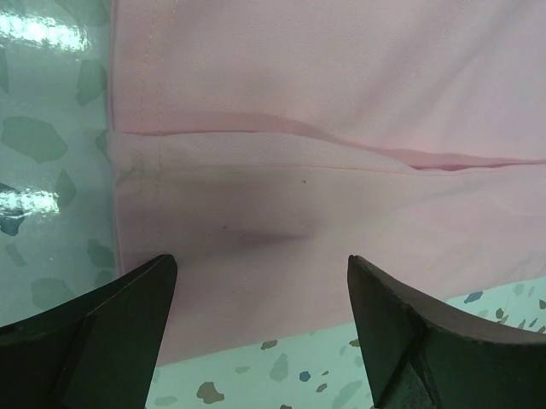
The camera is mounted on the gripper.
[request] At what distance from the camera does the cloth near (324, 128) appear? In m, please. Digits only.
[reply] 0.162
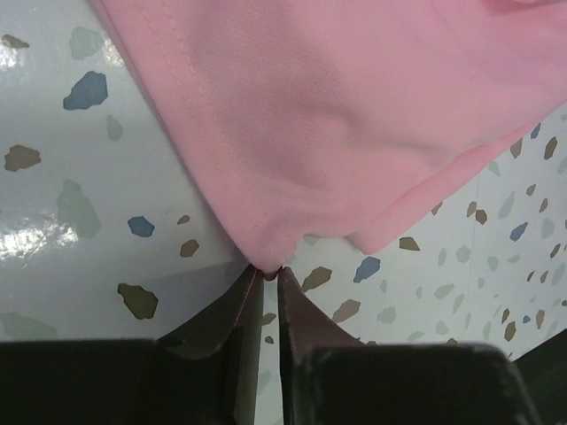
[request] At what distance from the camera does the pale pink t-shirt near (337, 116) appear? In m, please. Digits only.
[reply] 0.132
